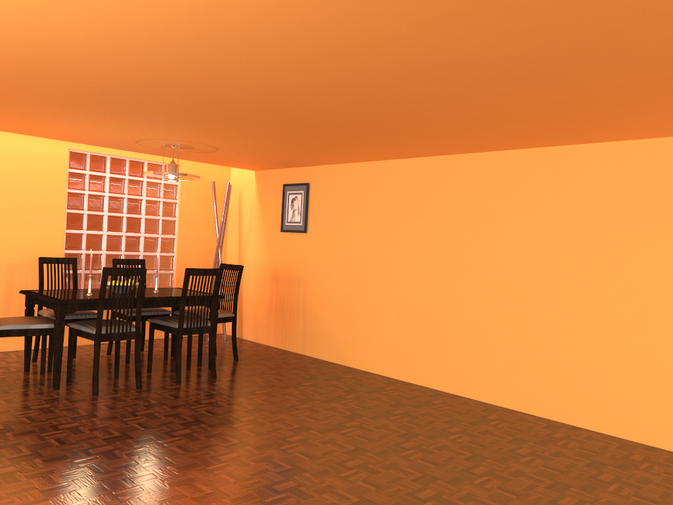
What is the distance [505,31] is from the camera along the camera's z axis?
1.81 m

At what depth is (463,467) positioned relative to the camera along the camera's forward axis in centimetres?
277

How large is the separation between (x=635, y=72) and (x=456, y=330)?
237 centimetres

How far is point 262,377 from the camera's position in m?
4.36

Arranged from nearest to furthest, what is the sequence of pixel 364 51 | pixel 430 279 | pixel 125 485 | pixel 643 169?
pixel 364 51 → pixel 125 485 → pixel 643 169 → pixel 430 279

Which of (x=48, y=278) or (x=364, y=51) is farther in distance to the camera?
(x=48, y=278)

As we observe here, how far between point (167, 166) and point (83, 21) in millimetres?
2605

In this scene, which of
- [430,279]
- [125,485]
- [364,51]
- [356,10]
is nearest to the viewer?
[356,10]

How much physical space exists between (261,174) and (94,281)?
6.10ft

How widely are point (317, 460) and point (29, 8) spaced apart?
2160 millimetres

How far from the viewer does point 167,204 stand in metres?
5.73

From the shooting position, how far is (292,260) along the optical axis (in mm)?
5453

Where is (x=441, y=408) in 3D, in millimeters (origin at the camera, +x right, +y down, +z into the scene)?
(677, 1008, 3762)

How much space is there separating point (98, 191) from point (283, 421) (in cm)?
305

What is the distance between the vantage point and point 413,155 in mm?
4352

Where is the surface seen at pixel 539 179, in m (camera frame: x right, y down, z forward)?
(1.30, -0.47, 3.75)

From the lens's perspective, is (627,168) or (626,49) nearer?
(626,49)

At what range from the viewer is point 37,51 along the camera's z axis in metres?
2.29

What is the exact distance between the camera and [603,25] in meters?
1.73

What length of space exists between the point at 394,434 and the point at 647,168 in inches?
81.3

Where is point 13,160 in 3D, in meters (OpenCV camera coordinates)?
(-2.62, -0.74, 4.72)

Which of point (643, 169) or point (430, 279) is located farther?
point (430, 279)

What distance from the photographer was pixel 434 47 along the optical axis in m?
1.99
